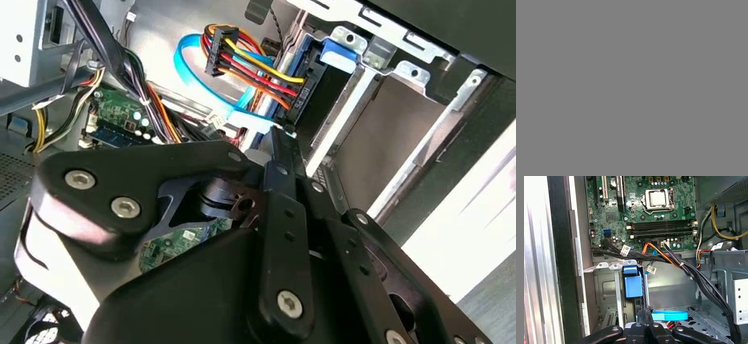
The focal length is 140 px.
In this image, the depth of the motherboard at pixel column 643, row 207 is roughly 0.31 m.
From the lens, the point at column 622, row 264 is about 0.18 m away.
Out of the point at column 568, row 255 and the point at column 722, row 191, the one further from the camera is the point at column 722, row 191.
Between the point at column 650, row 284 and the point at column 543, row 303, the one more in the foreground is the point at column 543, row 303.
The point at column 582, row 322 appears at a camera distance of 0.16 m.
Between the motherboard at pixel column 643, row 207 and the point at column 622, row 264, the distance is 0.19 m.
